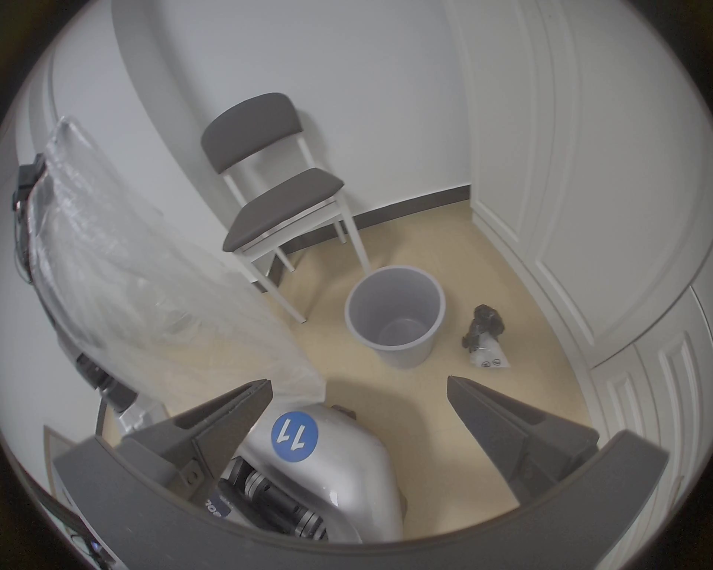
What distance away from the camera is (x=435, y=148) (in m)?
0.771

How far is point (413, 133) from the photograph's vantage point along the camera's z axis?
717 mm

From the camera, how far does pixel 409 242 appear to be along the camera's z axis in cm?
88.8

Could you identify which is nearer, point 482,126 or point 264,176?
point 482,126

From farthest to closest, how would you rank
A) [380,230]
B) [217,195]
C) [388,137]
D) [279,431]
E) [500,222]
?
[380,230]
[388,137]
[217,195]
[500,222]
[279,431]

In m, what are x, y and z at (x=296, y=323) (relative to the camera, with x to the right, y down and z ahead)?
(-0.254, 0.164, 0.785)

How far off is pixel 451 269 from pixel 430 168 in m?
0.549

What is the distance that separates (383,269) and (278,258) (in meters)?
0.782

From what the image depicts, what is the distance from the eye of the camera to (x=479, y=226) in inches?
31.44

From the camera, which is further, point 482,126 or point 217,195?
point 217,195

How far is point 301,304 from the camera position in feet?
2.796

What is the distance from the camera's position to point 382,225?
104.4cm

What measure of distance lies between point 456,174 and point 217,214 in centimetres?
117.5

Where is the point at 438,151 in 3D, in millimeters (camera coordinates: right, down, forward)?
(403, -656, 780)

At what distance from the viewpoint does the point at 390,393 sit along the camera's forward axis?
20.00 inches

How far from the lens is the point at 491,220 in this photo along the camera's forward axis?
0.650 meters

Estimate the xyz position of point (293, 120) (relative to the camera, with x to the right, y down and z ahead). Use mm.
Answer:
(-235, -624, 564)

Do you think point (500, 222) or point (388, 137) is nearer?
point (500, 222)

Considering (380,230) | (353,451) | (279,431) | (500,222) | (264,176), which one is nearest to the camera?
(353,451)

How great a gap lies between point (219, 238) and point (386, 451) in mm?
939

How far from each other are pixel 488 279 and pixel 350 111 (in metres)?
0.882

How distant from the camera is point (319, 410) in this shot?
1.051 feet

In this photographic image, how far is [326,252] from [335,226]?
0.149 metres
